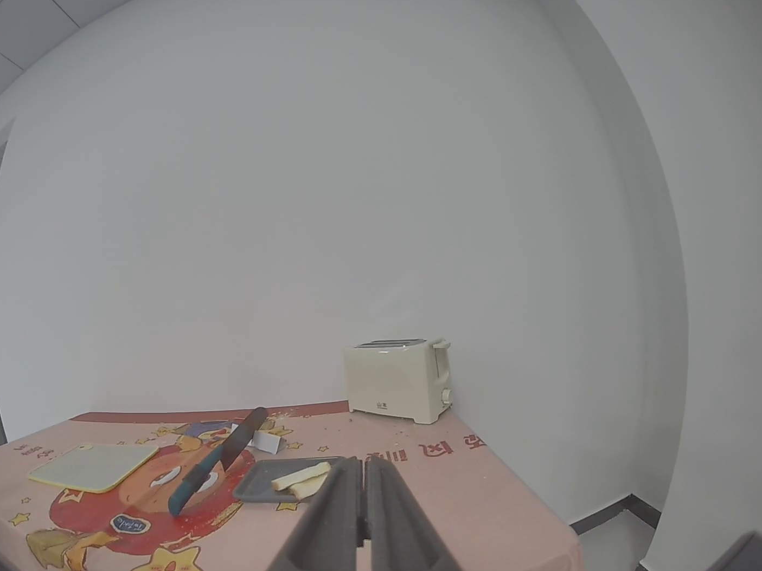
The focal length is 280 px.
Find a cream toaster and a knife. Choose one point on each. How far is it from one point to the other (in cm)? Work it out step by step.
Cream toaster: pixel (390, 376), depth ≈ 58.7 cm
Knife: pixel (227, 452), depth ≈ 41.4 cm
Gap across the image ≈ 29.9 cm
Depth gap = 58.7 - 41.4 = 17.3 cm
Straight-line distance = sqrt(gap across the image^2 + depth gap^2) = sqrt(29.9^2 + 17.3^2) = 34.5 cm
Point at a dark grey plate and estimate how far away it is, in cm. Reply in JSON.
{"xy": [253, 489], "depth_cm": 35.5}
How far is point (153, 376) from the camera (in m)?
0.747
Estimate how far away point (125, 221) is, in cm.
74.0
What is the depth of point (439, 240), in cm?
76.8
